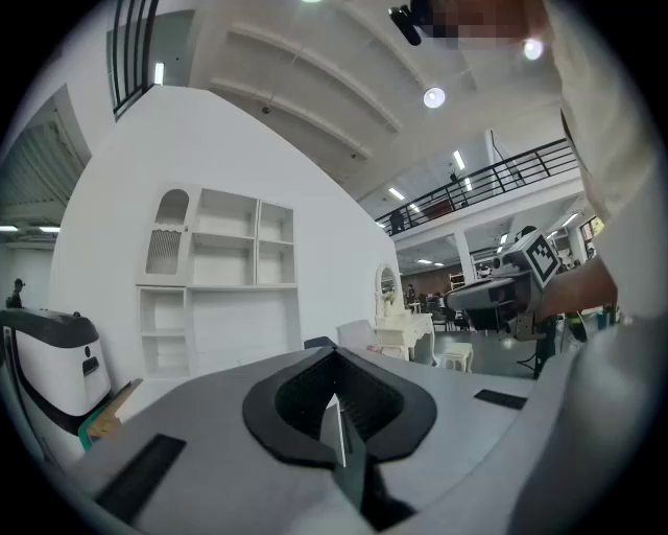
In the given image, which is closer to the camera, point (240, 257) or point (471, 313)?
point (471, 313)

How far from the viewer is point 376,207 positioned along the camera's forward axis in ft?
20.304

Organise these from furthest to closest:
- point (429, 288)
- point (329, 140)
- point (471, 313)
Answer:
point (429, 288), point (329, 140), point (471, 313)

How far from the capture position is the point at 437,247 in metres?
5.209

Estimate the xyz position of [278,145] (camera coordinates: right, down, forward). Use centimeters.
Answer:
(-67.6, -148.5, 157.3)

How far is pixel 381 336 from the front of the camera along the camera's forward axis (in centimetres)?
174.4

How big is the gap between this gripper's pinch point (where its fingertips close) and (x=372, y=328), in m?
1.850

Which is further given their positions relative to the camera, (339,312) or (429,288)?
(429,288)

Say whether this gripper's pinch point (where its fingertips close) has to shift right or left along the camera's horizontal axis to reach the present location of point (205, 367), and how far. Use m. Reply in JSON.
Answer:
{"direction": "left", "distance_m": 0.856}

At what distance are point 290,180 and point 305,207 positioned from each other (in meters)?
0.363

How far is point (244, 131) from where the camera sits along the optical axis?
4.286ft

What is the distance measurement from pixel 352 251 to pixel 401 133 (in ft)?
18.744

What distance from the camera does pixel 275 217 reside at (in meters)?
1.307

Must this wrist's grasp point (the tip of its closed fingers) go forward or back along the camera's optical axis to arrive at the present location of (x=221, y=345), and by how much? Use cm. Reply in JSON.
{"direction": "forward", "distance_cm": 79.1}

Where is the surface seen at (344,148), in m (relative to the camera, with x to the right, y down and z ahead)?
(0.402, -4.255, 4.837)

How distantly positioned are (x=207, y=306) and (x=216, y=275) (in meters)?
0.232

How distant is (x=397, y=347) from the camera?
1534 mm

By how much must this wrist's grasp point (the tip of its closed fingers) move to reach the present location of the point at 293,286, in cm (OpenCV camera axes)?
(-29.2, 8.4, 98.5)

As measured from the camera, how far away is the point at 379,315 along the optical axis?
6.528 ft

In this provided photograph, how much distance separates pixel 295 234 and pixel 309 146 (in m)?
5.245

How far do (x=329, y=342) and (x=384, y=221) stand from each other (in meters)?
5.171

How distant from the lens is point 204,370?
71.2 cm

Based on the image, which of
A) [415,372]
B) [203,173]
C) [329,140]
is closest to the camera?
[415,372]

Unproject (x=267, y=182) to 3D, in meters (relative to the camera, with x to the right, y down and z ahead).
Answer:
(-0.658, -0.852, 1.388)

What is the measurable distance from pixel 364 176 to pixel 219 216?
227.17 inches

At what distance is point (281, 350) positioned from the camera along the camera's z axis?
3.794ft

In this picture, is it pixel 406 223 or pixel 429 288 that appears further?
pixel 429 288
